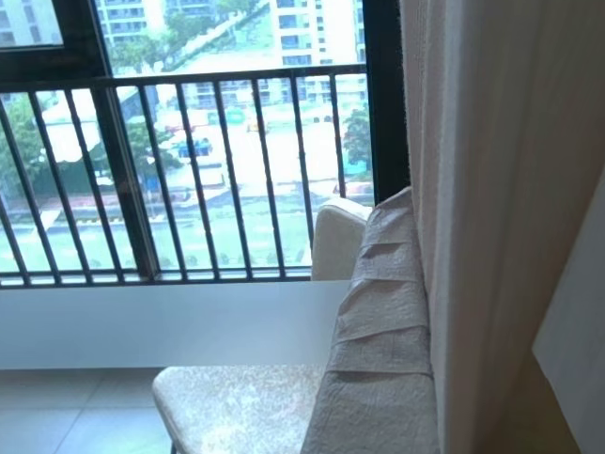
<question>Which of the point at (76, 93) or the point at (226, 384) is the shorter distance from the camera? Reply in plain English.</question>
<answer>Comparing the point at (76, 93) and the point at (226, 384), the smaller distance from the camera belongs to the point at (226, 384).</answer>
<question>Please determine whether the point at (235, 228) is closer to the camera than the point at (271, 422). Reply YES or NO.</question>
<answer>NO.</answer>
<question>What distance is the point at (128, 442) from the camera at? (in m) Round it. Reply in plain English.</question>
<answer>The point at (128, 442) has a depth from the camera of 1.9 m.</answer>
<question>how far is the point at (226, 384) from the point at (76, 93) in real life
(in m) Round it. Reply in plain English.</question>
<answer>Going straight from the point at (76, 93) to the point at (226, 384) covers 1.0 m.</answer>
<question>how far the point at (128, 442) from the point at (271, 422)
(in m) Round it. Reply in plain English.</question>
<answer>As the crow flies, the point at (128, 442) to the point at (271, 422) is 0.7 m.</answer>
